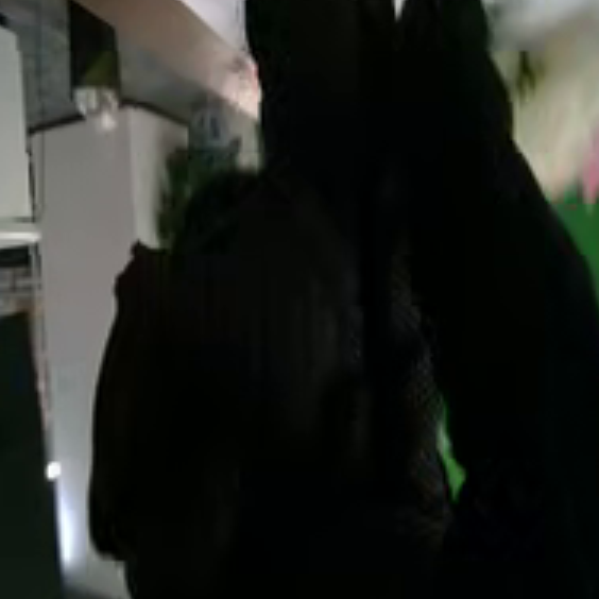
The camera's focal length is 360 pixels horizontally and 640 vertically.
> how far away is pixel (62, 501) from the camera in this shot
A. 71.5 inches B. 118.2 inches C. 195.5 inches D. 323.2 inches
B.
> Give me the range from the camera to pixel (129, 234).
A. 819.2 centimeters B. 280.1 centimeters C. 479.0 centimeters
B.
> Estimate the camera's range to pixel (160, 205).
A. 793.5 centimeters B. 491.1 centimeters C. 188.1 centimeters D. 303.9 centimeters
D.
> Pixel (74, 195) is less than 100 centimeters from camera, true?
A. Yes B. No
B.
